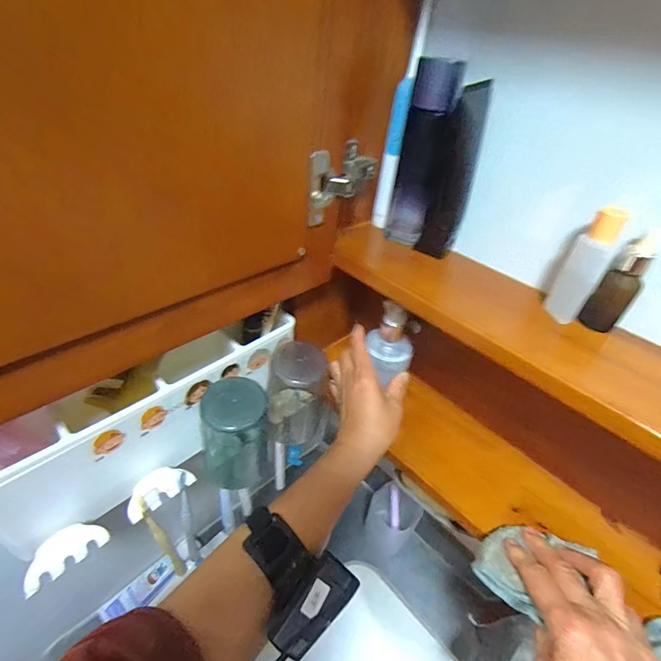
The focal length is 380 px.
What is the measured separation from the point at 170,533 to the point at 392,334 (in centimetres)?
30.3

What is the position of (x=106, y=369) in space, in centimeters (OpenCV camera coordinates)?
(-15.1, 2.6, 25.4)

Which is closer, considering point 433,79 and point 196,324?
point 196,324

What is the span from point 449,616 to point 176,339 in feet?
1.919

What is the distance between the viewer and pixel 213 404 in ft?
1.098

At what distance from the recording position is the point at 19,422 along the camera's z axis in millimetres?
288

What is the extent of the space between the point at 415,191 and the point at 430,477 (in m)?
0.297

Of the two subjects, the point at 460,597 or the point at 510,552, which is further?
the point at 460,597

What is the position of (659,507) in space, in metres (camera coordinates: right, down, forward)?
(0.321, 0.173, 0.367)

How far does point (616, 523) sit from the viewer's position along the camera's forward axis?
0.368 m

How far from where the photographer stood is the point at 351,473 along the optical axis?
1.110 ft

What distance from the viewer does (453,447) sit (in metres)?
0.420

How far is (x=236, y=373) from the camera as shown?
14.99 inches

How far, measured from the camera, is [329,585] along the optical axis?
0.916 feet

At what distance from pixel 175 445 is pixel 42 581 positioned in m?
0.134

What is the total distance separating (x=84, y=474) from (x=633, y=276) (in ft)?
1.510

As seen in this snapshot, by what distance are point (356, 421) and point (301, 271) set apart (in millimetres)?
151

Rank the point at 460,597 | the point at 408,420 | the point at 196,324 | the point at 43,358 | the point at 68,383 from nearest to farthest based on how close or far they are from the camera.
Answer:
the point at 43,358
the point at 68,383
the point at 196,324
the point at 408,420
the point at 460,597

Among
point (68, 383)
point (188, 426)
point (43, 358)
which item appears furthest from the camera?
point (188, 426)

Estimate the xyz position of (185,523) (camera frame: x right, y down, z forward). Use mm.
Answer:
(-148, 197, 383)

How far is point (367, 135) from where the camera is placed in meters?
0.379

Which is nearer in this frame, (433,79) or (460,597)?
(433,79)

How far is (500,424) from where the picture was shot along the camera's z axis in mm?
464
